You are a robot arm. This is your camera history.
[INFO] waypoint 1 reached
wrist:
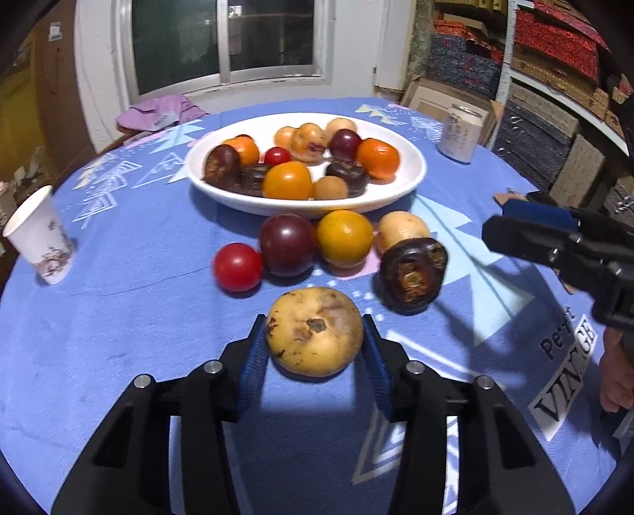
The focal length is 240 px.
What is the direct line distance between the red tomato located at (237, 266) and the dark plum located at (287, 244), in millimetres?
Looks like 32 mm.

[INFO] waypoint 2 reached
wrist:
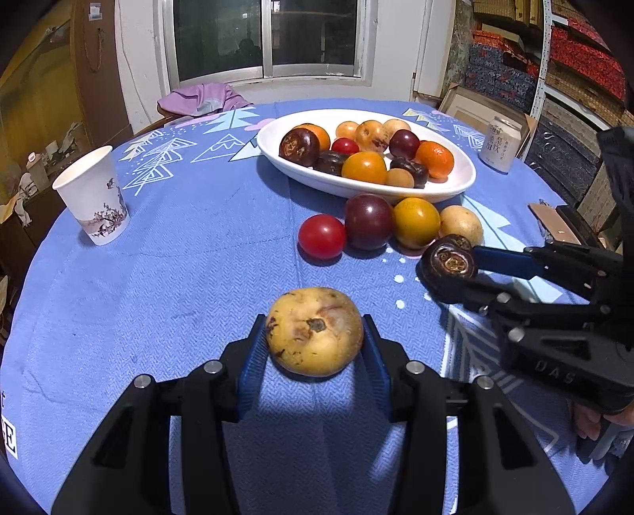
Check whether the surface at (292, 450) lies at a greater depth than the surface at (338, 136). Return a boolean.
False

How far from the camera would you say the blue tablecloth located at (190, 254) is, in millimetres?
172 mm from the camera.

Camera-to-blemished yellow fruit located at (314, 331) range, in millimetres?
About 98 mm.

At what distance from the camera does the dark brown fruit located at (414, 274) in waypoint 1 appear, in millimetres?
The camera is 130 mm from the dark brown fruit located at (414, 274) in waypoint 1.

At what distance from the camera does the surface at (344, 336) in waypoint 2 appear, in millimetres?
Around 100 mm.

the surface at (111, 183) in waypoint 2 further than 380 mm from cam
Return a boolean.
False

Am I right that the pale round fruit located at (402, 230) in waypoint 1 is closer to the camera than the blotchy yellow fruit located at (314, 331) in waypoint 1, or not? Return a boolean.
False

